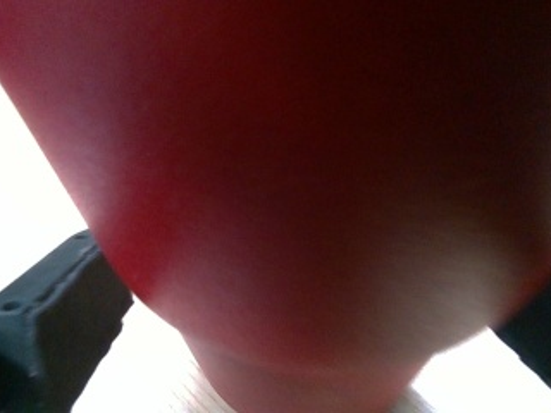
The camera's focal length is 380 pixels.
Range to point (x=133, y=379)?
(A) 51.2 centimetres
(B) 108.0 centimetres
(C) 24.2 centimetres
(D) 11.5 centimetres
D
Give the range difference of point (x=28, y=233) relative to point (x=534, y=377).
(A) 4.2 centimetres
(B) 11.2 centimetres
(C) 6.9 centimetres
A
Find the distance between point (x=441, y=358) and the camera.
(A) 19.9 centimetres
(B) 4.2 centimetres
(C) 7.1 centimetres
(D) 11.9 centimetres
D
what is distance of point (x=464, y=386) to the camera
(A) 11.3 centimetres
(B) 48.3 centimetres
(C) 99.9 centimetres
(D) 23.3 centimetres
A
